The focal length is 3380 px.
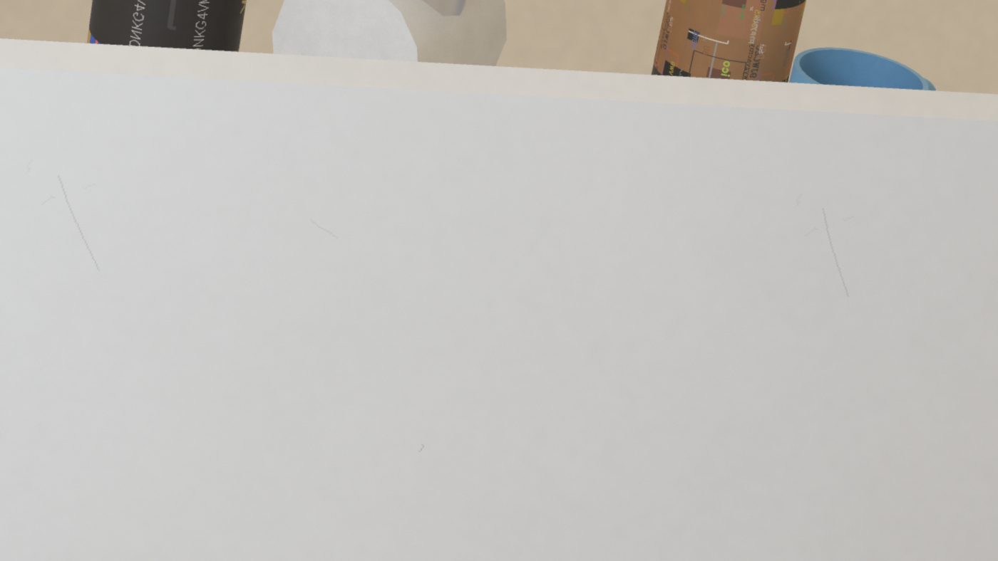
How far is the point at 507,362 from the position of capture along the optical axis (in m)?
0.968

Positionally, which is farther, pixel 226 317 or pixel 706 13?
pixel 706 13

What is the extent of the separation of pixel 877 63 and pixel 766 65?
0.061 metres

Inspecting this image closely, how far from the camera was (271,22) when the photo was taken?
4.130 meters

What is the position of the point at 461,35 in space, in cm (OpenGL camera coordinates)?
(-1.8, 11.8, -162.5)

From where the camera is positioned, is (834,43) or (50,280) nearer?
(50,280)

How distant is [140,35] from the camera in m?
1.665

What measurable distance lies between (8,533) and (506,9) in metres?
3.389

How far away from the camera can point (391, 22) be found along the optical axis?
5.216ft

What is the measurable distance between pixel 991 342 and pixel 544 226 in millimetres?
151

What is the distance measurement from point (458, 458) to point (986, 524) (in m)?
0.175

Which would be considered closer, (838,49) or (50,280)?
(50,280)

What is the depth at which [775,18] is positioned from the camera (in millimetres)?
1850

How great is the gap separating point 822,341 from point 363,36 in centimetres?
64.1

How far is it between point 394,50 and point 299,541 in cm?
64.4

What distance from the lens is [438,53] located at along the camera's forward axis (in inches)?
63.24

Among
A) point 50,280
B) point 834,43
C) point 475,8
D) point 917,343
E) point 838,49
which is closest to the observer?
point 50,280

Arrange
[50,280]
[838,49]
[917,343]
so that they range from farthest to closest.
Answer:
[838,49] > [917,343] > [50,280]

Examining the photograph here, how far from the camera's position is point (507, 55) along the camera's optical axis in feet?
13.665

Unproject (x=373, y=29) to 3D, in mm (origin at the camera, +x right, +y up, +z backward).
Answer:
(-59, 119, -1596)

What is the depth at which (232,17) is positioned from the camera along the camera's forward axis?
1679 mm

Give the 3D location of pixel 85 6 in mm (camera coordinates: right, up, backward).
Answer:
(-498, 331, -4074)

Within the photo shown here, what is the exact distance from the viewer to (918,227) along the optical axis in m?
0.985
